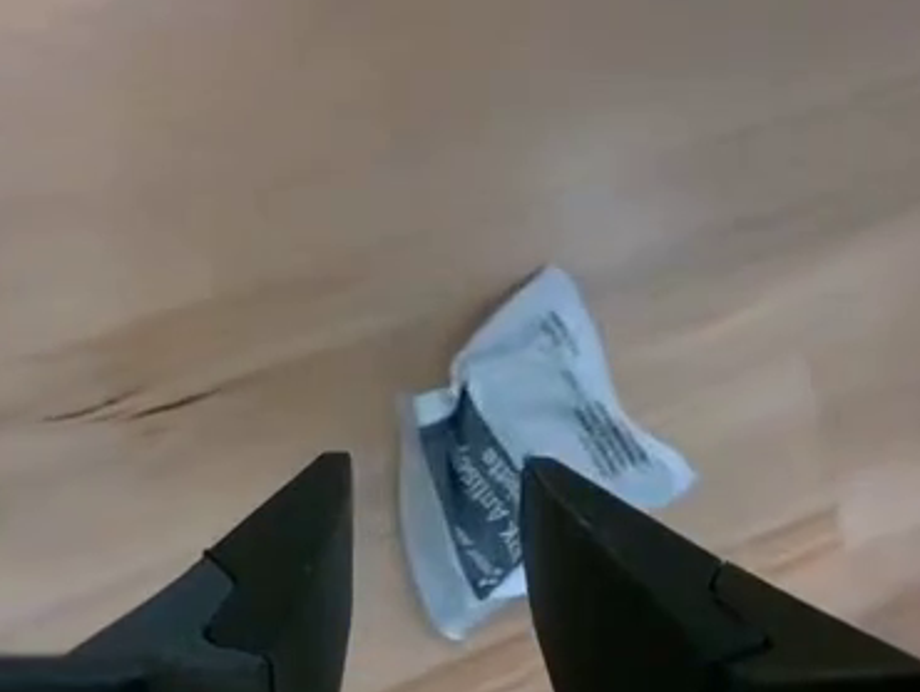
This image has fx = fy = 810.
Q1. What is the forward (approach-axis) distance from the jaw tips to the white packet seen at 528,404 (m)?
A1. 0.032m.

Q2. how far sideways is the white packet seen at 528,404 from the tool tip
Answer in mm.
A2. Right 16mm.

